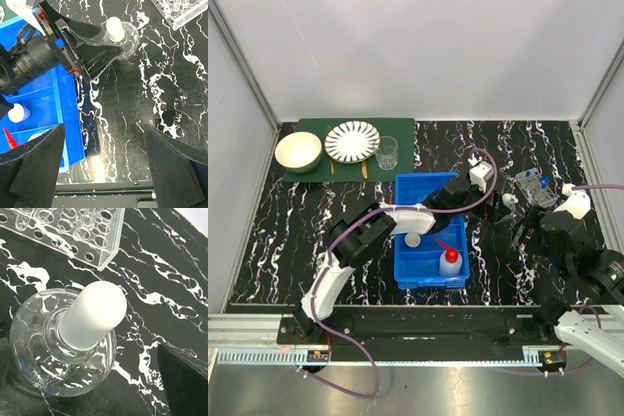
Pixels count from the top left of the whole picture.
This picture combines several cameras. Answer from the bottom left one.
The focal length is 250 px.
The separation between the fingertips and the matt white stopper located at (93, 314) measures 3.0 centimeters.
